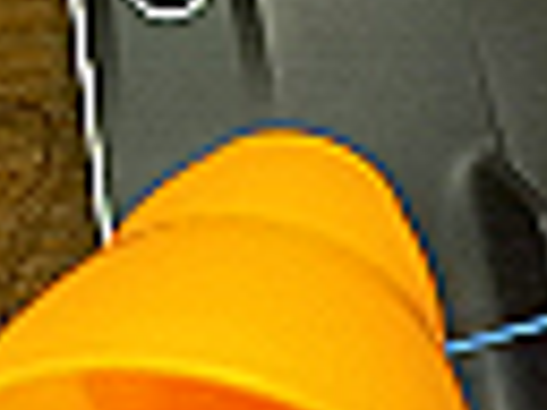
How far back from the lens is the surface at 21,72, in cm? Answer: The estimated depth of the surface at 21,72 from the camera is 69.6 centimeters.
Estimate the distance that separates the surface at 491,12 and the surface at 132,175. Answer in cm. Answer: Taking depth into account, the surface at 491,12 and the surface at 132,175 are 25.6 centimeters apart.
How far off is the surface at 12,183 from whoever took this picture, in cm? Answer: Relative to the camera, the surface at 12,183 sits at a depth of 69.5 centimeters.
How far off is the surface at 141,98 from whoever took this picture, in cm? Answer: The depth of the surface at 141,98 is 42.5 centimeters.
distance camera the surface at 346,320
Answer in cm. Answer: The camera is separated from the surface at 346,320 by 9.9 centimeters.
